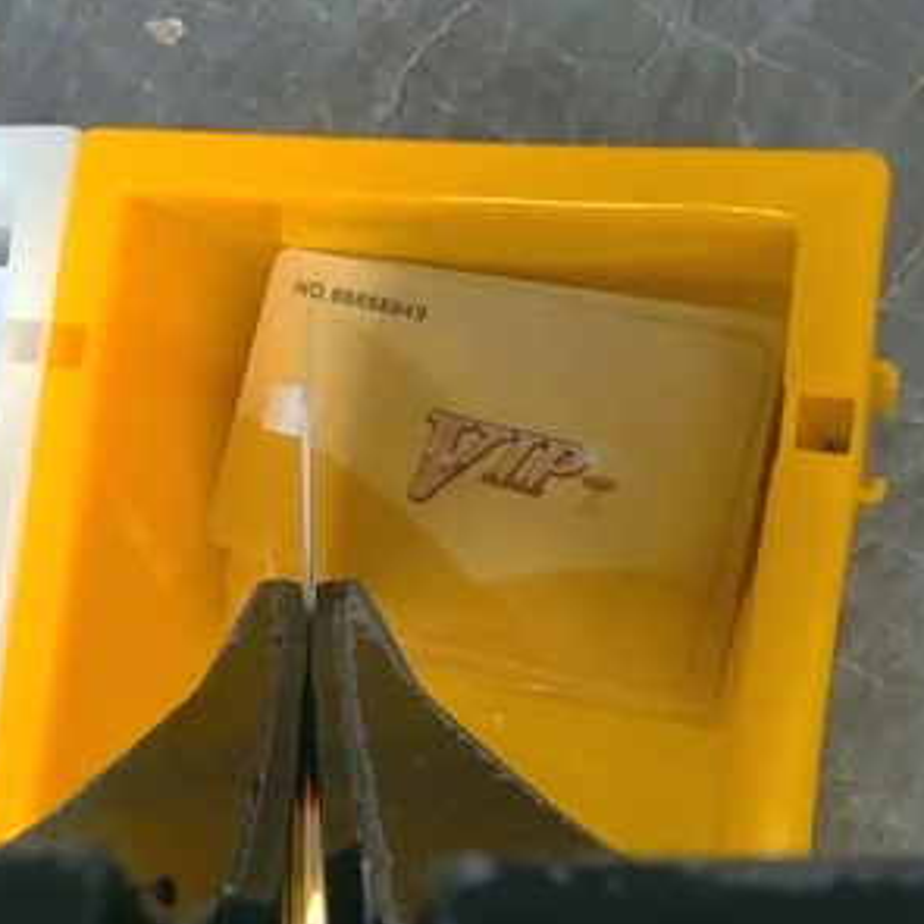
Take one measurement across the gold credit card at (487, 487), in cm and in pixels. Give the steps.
Actual span ≈ 6.4 cm
Endpoints: (457, 669), (521, 283)
Span in the image = √((521 - 457)² + (669 - 283)²) = 391 px
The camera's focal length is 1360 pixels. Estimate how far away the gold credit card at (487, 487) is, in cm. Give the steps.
Distance from the camera = focal length · actual span / span in the image = 1360 · 6.4 / 391 = 22.3 cm
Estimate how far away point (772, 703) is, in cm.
16.9
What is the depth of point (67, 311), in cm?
21.1
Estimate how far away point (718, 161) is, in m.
0.175
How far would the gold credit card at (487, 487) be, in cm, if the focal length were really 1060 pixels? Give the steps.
Distance from the camera = focal length · actual span / span in the image = 1060 · 6.4 / 391 = 17.4 cm
